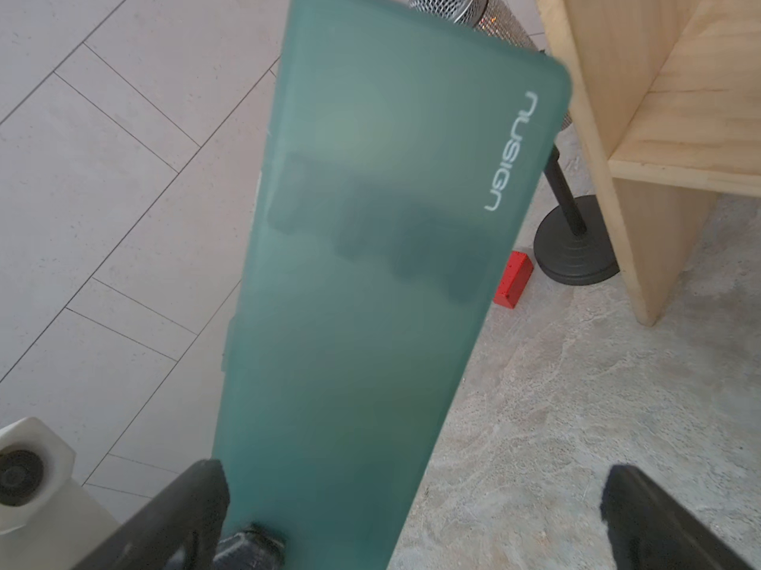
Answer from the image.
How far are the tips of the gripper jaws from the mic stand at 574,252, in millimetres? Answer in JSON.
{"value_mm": 410}
